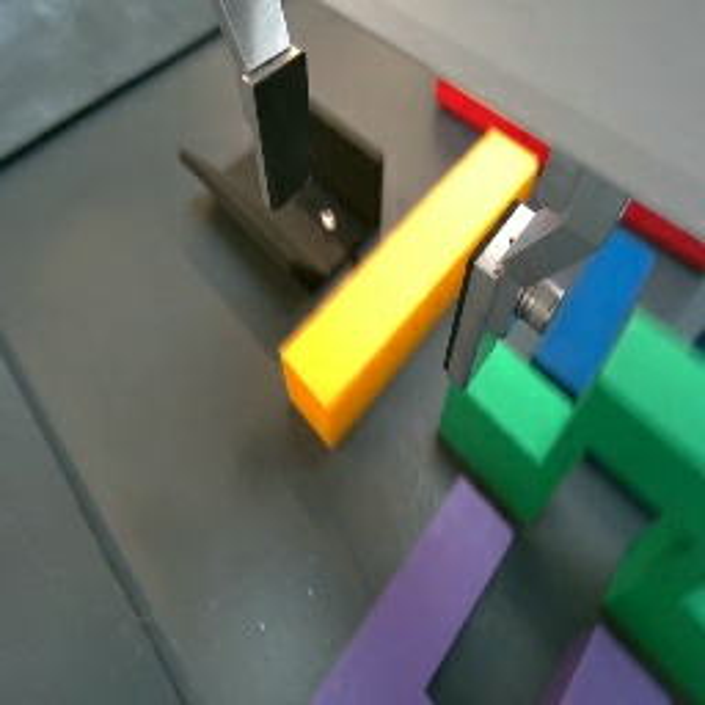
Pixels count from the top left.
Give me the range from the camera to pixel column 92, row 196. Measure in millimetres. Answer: 343 millimeters
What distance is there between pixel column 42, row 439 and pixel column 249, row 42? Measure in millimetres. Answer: 211 millimeters
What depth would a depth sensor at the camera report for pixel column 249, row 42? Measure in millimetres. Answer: 125 millimeters
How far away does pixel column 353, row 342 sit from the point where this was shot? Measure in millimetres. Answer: 231 millimeters
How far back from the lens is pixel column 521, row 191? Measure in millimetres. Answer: 289 millimeters
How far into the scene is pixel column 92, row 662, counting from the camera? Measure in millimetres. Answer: 184 millimeters
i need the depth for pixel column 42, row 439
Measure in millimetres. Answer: 240 millimeters
